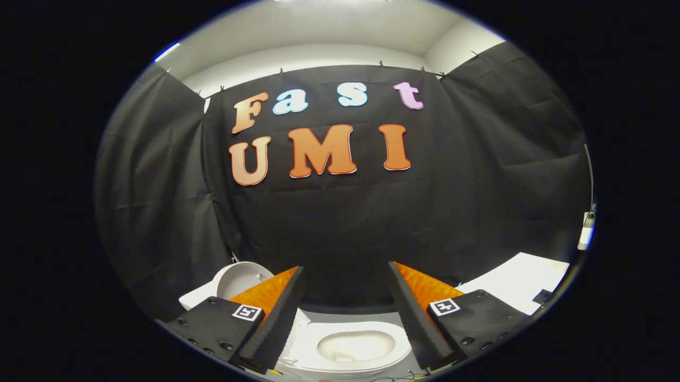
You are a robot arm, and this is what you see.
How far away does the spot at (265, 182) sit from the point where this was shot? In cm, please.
Roughly 100.5cm
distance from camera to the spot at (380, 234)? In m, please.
Roughly 0.980m
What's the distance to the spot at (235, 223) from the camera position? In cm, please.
Roughly 107.5cm
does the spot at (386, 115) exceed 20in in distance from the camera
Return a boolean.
True
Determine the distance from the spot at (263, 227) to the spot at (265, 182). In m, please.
Roughly 0.337m
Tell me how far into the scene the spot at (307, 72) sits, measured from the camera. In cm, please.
Roughly 97.9cm
